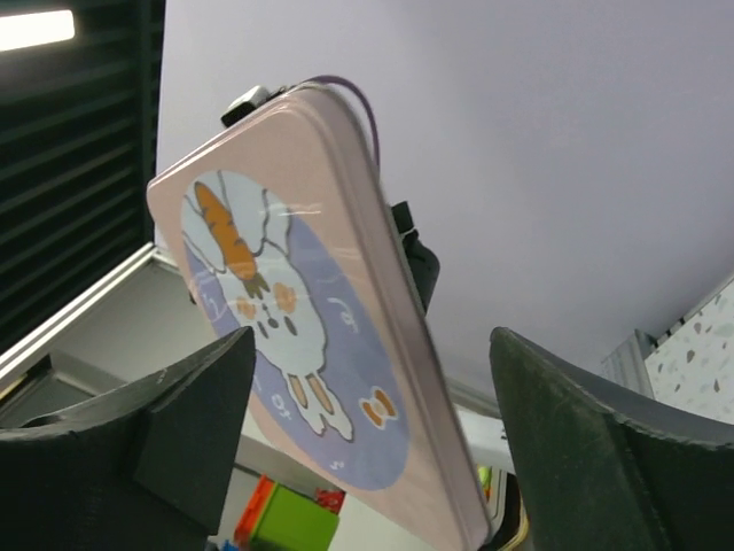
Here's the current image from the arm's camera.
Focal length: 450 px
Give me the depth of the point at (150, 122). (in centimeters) Estimated at 263.0 cm.
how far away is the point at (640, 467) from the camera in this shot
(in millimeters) 64 mm or so.
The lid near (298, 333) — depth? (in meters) Roughly 0.192 m.
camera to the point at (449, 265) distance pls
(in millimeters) The camera is 800 mm from the point at (449, 265).
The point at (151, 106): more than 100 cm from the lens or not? Yep
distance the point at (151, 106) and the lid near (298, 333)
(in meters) ~2.896 m
